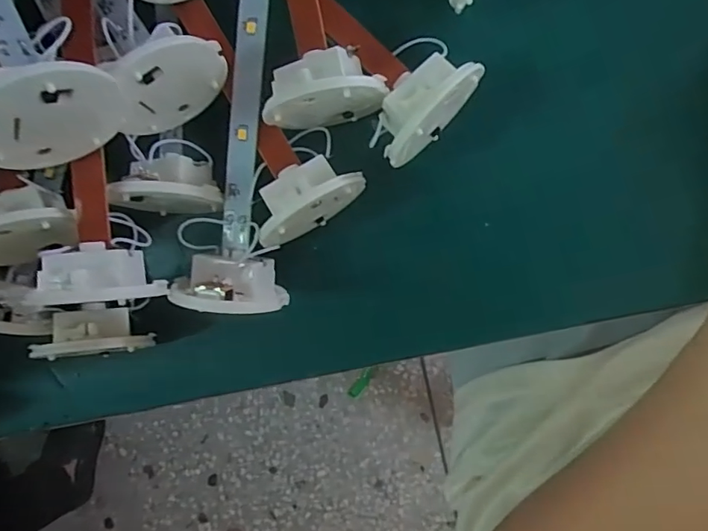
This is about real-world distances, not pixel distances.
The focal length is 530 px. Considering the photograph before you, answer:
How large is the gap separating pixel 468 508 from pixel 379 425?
0.667m

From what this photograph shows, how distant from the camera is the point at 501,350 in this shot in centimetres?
32.0

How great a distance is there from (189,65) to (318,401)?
0.871 metres

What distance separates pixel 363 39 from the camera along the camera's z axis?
16.6 cm

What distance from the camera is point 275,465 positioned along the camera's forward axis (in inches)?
38.65

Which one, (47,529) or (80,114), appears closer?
(80,114)

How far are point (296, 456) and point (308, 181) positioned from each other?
90.8cm

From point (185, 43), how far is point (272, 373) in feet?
0.365

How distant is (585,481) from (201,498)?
954 millimetres

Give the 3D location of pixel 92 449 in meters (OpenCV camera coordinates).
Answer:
(-0.490, 0.344, 1.000)

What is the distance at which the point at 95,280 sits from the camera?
0.148 metres

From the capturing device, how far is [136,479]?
3.313 ft

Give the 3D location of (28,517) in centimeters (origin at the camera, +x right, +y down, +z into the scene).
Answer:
(-55.1, 42.7, 90.6)

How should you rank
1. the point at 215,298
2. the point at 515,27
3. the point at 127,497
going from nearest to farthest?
1. the point at 215,298
2. the point at 515,27
3. the point at 127,497

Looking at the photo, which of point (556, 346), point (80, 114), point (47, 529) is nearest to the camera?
point (80, 114)

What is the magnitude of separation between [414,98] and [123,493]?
113.0cm

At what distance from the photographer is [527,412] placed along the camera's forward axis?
294mm

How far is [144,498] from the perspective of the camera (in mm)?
1007

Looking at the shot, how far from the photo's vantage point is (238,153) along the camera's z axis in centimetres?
17.4

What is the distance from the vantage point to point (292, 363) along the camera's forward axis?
0.196m

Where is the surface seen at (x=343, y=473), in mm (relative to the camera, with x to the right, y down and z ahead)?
(-18, 380, 967)

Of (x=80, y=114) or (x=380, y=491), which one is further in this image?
(x=380, y=491)

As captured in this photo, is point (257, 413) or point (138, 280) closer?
point (138, 280)
